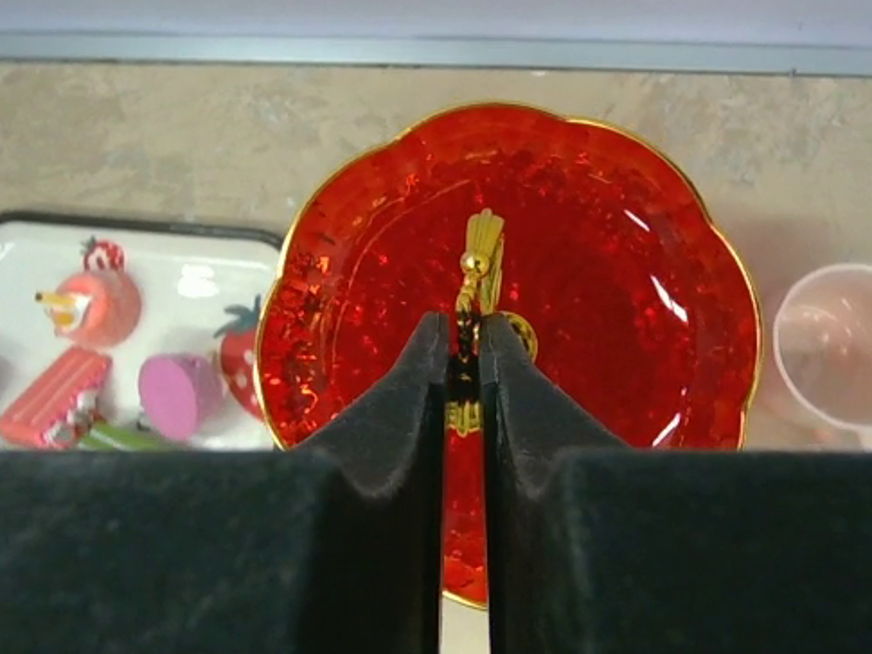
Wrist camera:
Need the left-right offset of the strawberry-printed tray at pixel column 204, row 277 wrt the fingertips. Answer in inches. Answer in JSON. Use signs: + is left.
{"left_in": 7.3}
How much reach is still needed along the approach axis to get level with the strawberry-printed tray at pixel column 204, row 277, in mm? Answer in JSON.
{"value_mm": 217}
